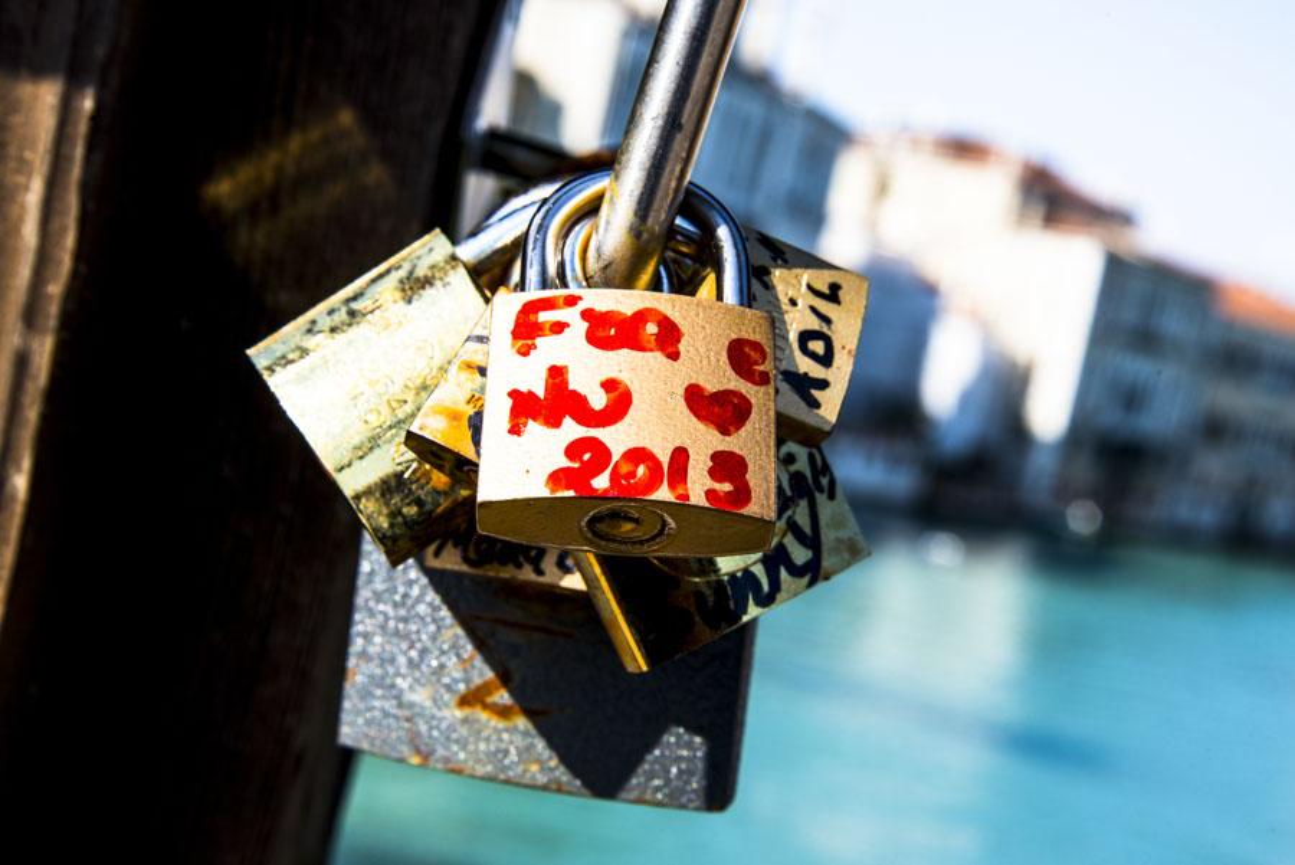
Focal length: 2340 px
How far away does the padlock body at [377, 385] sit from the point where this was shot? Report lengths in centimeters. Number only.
32.1
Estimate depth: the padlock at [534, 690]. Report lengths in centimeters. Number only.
36.4
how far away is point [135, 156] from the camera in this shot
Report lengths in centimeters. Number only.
39.3
